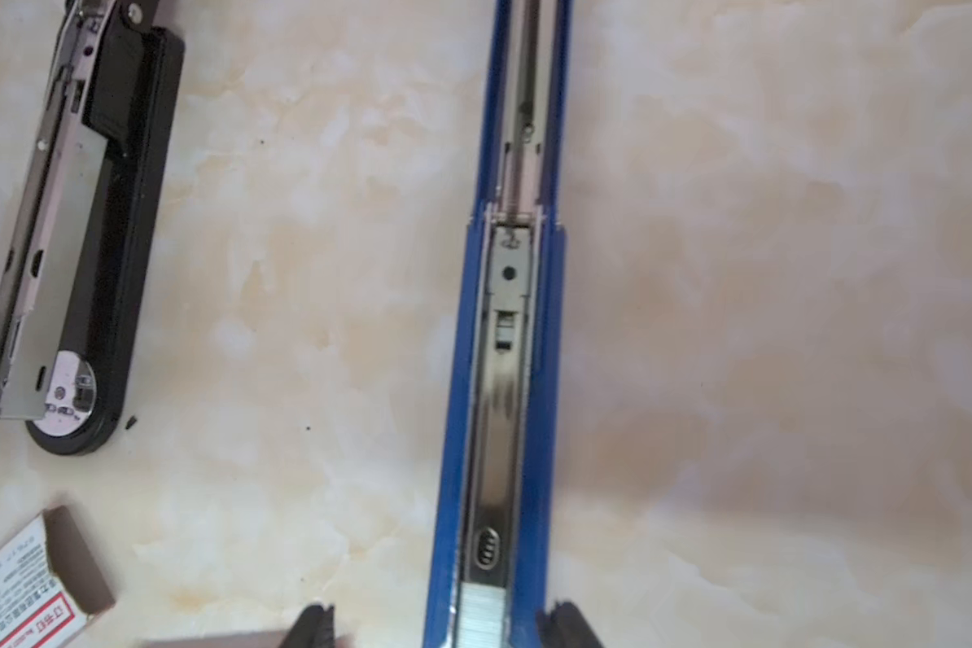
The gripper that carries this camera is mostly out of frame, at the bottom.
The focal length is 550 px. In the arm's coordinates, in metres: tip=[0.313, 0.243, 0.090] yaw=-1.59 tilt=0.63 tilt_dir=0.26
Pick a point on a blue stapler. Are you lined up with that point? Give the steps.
Blue stapler: at (512, 341)
Where the gripper would land, going straight down: (469, 553)
Error right in the picture ≈ 0.012 m
Error up in the picture ≈ 0.054 m
Picture right, in the arm's axes = (cos(yaw), sin(yaw)) = (cos(-1.59), sin(-1.59)) = (-0.019, -1.000)
Picture up, in the arm's axes = (-sin(yaw), cos(yaw)) = (1.000, -0.019)
Move = error right × picture right + error up × picture up = 0.012 × (-0.019, -1.000) + 0.054 × (1.000, -0.019) = (0.054, -0.013) m
Target = tip + move = (0.313, 0.243) + (0.054, -0.013) = (0.367, 0.230) m
Length of the move = √(0.054² + (-0.013)²) = 0.056 m
Lined up (within 0.02 m)? 0.056 ≥ 0.02, so no
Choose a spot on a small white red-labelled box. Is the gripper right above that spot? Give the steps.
Small white red-labelled box: at (14, 628)
Where the gripper would land, going straight down: (469, 553)
Error right in the picture ≈ -0.159 m
Error up in the picture ≈ -0.034 m
Picture right, in the arm's axes = (cos(yaw), sin(yaw)) = (cos(-1.59), sin(-1.59)) = (-0.019, -1.000)
Picture up, in the arm's axes = (-sin(yaw), cos(yaw)) = (1.000, -0.019)
Move = error right × picture right + error up × picture up = -0.159 × (-0.019, -1.000) + (-0.034) × (1.000, -0.019) = (-0.031, 0.160) m
Target = tip + move = (0.313, 0.243) + (-0.031, 0.160) = (0.282, 0.403) m
Length of the move = √((-0.031)² + 0.160²) = 0.163 m
Lined up (within 0.02 m)? 0.163 ≥ 0.02, so no
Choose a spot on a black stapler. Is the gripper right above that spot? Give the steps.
Black stapler: at (99, 215)
Where the gripper would land, going straight down: (469, 553)
Error right in the picture ≈ -0.135 m
Error up in the picture ≈ 0.101 m
Picture right, in the arm's axes = (cos(yaw), sin(yaw)) = (cos(-1.59), sin(-1.59)) = (-0.019, -1.000)
Picture up, in the arm's axes = (-sin(yaw), cos(yaw)) = (1.000, -0.019)
Move = error right × picture right + error up × picture up = -0.135 × (-0.019, -1.000) + 0.101 × (1.000, -0.019) = (0.104, 0.133) m
Target = tip + move = (0.313, 0.243) + (0.104, 0.133) = (0.417, 0.376) m
Length of the move = √(0.104² + 0.133²) = 0.169 m
Lined up (within 0.02 m)? 0.169 ≥ 0.02, so no
